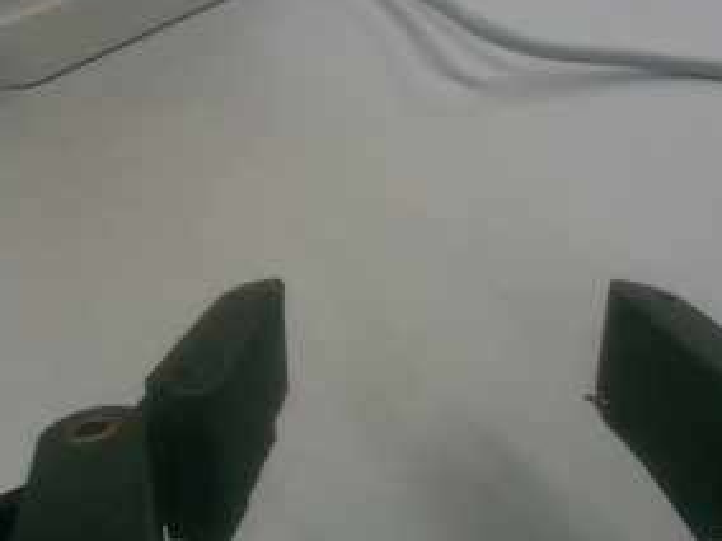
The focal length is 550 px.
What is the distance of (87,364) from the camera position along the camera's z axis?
16.5 centimetres

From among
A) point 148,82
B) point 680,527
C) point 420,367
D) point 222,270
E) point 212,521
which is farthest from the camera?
point 148,82

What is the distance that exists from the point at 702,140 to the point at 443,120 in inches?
3.93

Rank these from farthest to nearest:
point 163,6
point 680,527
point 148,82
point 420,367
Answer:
1. point 163,6
2. point 148,82
3. point 420,367
4. point 680,527

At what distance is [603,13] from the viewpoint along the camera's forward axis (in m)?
0.27

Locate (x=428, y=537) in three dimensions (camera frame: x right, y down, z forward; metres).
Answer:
(0.016, 0.063, 0.128)

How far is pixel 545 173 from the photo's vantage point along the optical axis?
0.20 m

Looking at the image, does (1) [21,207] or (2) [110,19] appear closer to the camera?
(1) [21,207]

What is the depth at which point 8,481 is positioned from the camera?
5.73 inches

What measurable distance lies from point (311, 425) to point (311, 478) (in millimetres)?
14

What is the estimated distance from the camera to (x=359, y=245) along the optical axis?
0.18m

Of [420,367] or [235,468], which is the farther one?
[420,367]

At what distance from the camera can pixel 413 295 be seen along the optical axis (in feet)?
0.56

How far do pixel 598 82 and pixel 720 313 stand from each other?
0.12 metres

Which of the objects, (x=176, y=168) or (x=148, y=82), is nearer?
(x=176, y=168)

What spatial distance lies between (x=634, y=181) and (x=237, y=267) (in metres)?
0.14

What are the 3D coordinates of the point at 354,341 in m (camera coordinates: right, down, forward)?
(-0.002, 0.021, 0.162)

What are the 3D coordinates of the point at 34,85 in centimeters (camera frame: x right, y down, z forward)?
(-14.8, -8.4, 26.1)

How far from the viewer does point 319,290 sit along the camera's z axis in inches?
6.87

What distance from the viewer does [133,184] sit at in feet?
0.70

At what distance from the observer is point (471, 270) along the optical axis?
0.573 ft

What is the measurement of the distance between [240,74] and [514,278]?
0.16 metres
